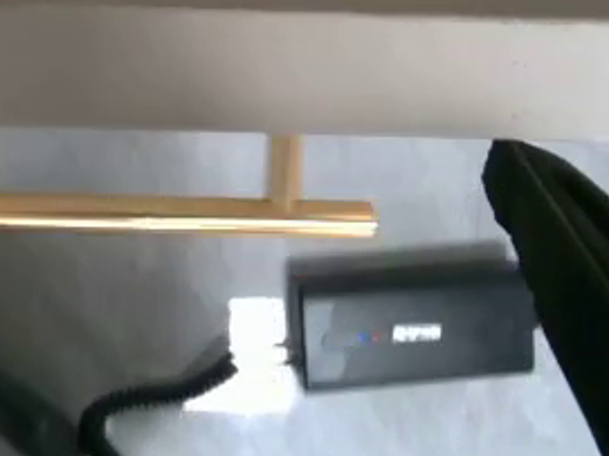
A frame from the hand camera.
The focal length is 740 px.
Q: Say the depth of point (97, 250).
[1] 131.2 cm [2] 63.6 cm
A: 2
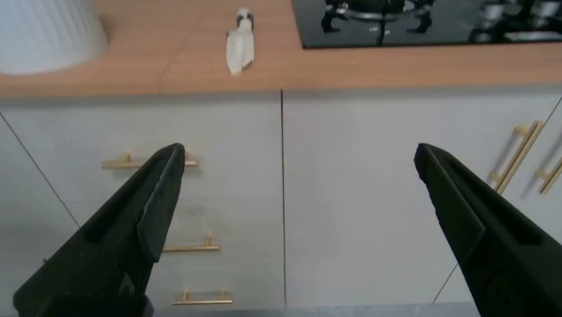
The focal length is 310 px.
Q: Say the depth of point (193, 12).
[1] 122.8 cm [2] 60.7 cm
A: 2
